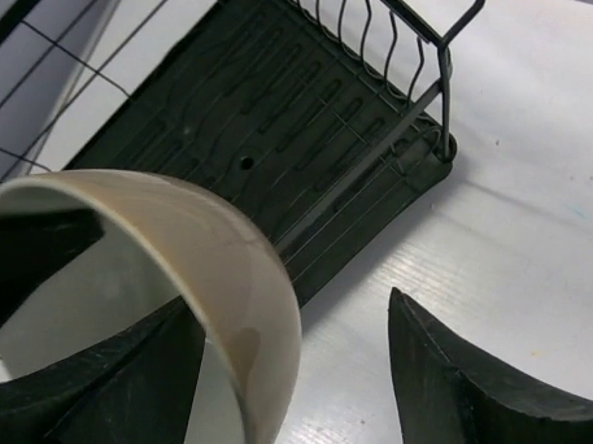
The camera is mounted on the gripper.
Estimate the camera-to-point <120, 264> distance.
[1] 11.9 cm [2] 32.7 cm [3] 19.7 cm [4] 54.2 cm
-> [3]
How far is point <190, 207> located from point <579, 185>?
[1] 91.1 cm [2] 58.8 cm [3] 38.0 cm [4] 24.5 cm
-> [3]
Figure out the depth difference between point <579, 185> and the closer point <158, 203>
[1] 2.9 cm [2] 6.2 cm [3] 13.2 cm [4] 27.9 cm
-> [4]
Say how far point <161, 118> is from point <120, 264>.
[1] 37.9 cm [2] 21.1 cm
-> [1]
